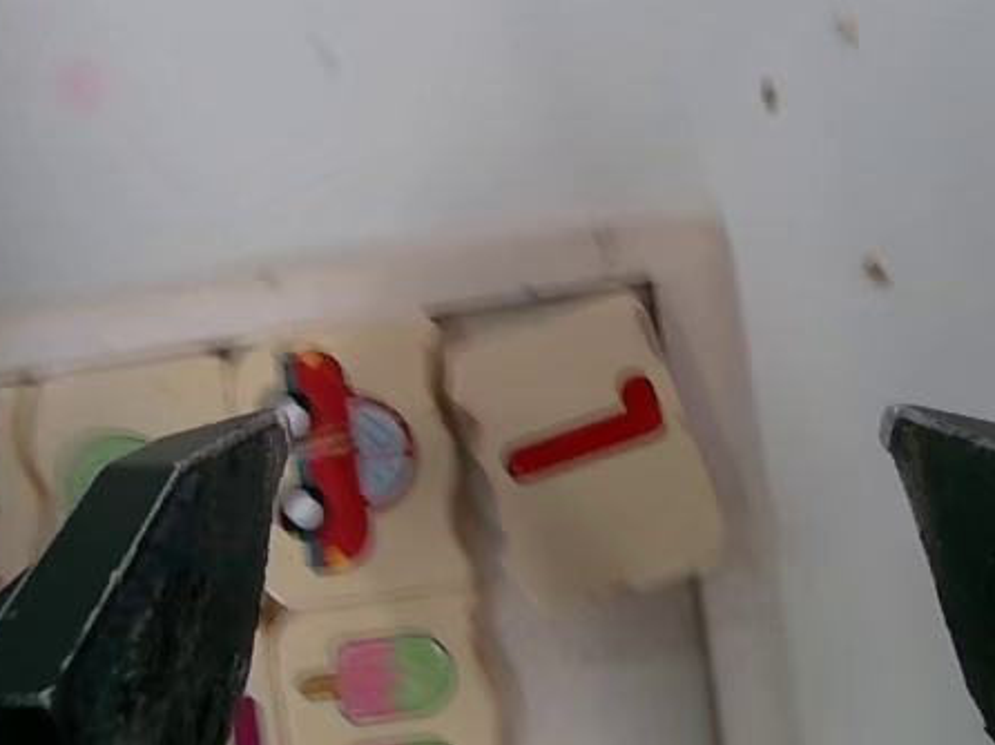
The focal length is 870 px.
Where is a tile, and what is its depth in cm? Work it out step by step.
Pixel: (578, 431)
Endpoints: (539, 318), (630, 589)
Apparent span = sqrt((630 - 539)**2 + (589 - 318)**2) = 286 px
Actual span ~ 3.7 cm
Depth = focal length * actual span / apparent span = 870 * 3.7 / 286 = 11.3 cm
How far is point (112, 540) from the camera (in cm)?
6.6
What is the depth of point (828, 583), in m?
0.113
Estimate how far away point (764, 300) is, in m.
0.113
